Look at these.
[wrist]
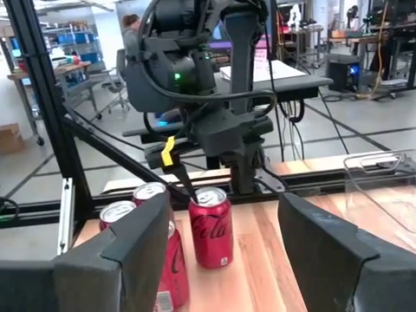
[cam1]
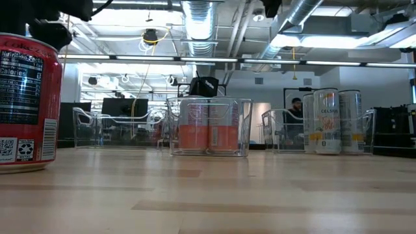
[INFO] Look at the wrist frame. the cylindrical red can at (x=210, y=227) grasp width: 61 mm
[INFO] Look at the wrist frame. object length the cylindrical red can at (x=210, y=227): 130 mm
